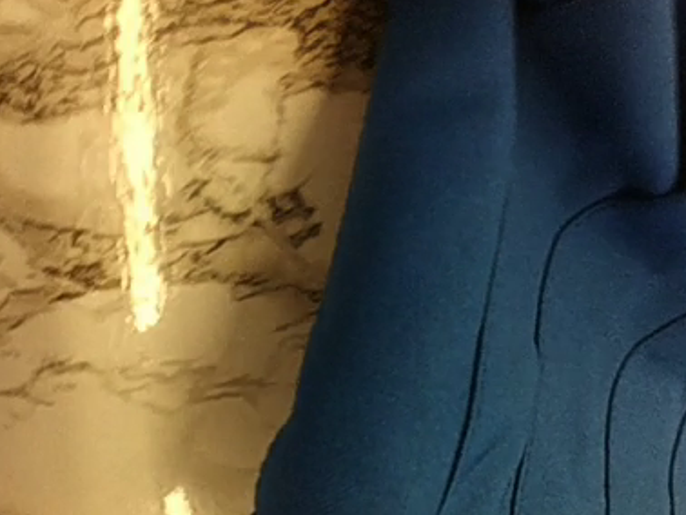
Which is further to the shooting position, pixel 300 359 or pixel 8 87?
pixel 300 359

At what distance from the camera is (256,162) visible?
0.393 ft

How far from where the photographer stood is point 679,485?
18.5 cm

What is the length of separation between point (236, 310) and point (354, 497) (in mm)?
43

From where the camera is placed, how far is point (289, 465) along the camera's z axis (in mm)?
109

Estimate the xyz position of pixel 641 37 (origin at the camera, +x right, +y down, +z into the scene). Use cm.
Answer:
(7.0, -5.4, 12.8)

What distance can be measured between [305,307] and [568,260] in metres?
0.07

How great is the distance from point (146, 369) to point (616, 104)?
0.12 meters

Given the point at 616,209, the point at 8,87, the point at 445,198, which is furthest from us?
the point at 616,209

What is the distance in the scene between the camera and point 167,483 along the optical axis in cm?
11.7

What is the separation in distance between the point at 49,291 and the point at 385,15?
9.0 cm

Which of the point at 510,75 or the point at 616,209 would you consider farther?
the point at 616,209

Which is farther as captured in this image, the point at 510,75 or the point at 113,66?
the point at 510,75

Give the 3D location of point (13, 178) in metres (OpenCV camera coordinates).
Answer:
(-0.059, -0.015, 0.099)

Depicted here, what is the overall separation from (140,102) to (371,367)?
66 millimetres

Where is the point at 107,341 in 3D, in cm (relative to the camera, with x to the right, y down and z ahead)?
(-4.5, 1.6, 11.0)

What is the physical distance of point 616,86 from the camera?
0.13 m

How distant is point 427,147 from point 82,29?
0.07m

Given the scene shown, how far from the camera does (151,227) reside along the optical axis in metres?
0.11

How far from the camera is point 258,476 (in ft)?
0.41

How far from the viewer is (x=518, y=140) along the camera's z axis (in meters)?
0.13

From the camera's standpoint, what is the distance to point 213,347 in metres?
0.12

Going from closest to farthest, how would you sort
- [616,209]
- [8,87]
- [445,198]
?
[8,87] → [445,198] → [616,209]
